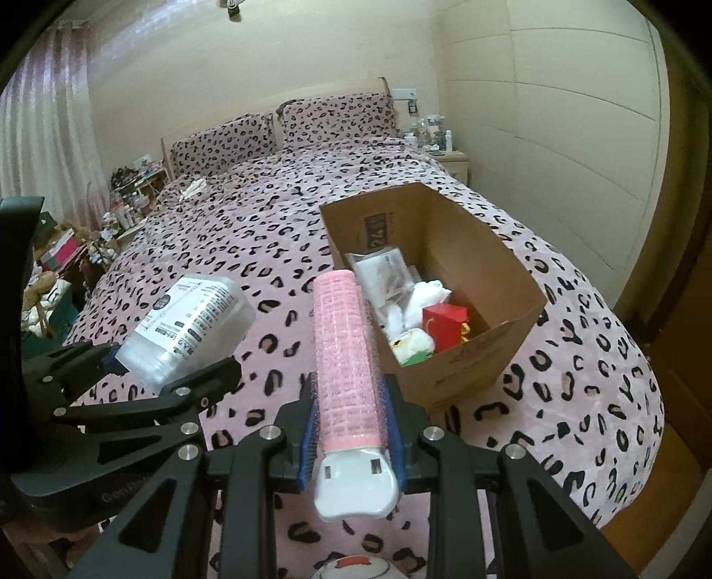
Input: Please tell me the depth of the surface at (435,104) as seen from the camera.
Output: I'd say 152.7 centimetres.
Input: For this image, determine the depth of the surface at (535,271).
Output: The surface at (535,271) sits about 40.7 centimetres away.
Input: Estimate the true distance between the surface at (363,498) and the surface at (435,104).
Output: Best guess: 220.5 centimetres.
Input: Camera-to-surface at (380,94) range?
Output: It's 135.3 centimetres away.
Input: Which object, the surface at (275,293) or the surface at (405,363), has more distance to the camera?
Output: The surface at (275,293), I'd say.
Input: ok so the surface at (226,382) and the surface at (363,498), which one is further away from the camera in this shot
Output: I'd go with the surface at (226,382).
Input: Tell me the distance between the surface at (226,382) and the surface at (275,293).
Output: Best guess: 35.0 centimetres.
